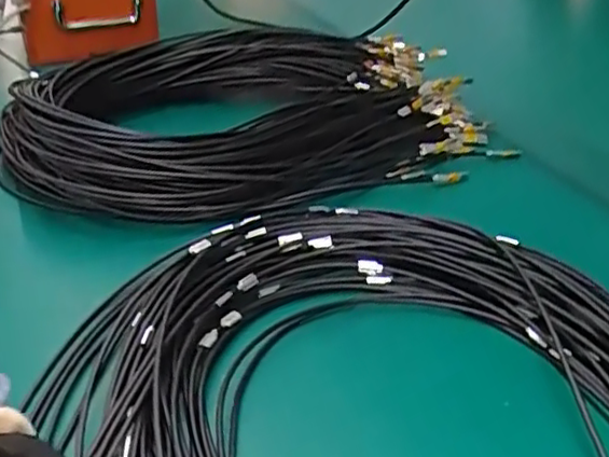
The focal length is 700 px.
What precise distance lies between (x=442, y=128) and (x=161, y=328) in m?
0.393

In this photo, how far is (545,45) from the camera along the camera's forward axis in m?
1.619

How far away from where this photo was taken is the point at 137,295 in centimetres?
44.8

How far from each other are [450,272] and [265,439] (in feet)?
0.580

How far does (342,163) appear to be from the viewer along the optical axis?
636mm

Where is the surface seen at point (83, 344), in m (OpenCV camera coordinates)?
(-0.139, 0.073, 0.436)

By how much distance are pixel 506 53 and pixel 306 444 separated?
4.476 feet

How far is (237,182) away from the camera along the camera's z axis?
59.0 centimetres

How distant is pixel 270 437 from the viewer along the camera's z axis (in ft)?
1.391

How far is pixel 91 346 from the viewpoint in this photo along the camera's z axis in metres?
0.431

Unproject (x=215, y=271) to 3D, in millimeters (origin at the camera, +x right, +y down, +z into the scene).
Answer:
(-61, 29, 475)

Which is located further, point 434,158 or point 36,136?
point 434,158

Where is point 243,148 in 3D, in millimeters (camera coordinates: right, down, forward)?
(-54, -70, 610)

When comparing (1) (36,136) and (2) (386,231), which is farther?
(1) (36,136)

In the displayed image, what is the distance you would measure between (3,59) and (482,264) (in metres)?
0.645

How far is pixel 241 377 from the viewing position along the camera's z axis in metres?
0.427

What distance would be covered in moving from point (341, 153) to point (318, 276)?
0.574 ft

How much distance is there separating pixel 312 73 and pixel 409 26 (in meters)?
0.715

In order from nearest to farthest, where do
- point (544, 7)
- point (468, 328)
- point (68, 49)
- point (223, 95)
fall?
point (468, 328) < point (223, 95) < point (68, 49) < point (544, 7)

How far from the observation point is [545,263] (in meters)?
0.489

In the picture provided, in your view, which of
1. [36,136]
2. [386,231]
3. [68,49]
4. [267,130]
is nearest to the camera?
[386,231]

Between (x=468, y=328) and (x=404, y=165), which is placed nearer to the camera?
(x=468, y=328)

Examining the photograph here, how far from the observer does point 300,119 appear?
0.670 m
